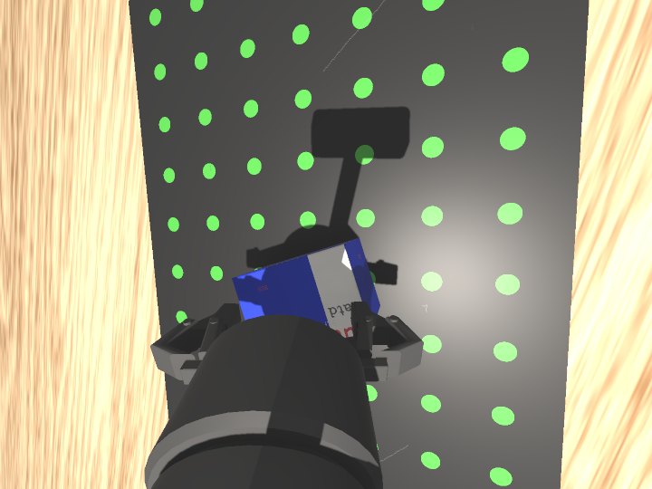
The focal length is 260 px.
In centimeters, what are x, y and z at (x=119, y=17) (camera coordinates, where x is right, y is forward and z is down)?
(-23.2, 29.2, -25.4)

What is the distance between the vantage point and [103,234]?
13.16 inches

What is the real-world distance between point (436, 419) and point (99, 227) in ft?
1.447

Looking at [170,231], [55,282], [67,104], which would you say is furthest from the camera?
[55,282]

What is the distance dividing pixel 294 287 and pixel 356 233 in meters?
0.079

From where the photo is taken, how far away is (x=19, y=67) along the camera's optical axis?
35.1cm

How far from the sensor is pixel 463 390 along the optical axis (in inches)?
8.69

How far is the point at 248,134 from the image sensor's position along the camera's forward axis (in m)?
0.257

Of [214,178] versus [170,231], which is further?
[170,231]

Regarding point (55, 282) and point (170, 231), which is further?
point (55, 282)

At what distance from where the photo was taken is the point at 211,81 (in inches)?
10.39

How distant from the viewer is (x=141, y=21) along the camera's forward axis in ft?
0.926

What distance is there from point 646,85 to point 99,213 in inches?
20.78

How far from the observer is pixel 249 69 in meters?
0.250

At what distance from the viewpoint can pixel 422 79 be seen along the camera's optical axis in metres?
0.206

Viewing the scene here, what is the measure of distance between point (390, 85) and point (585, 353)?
10.00 inches

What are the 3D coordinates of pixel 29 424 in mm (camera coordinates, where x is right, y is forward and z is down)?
(-495, 434, 300)
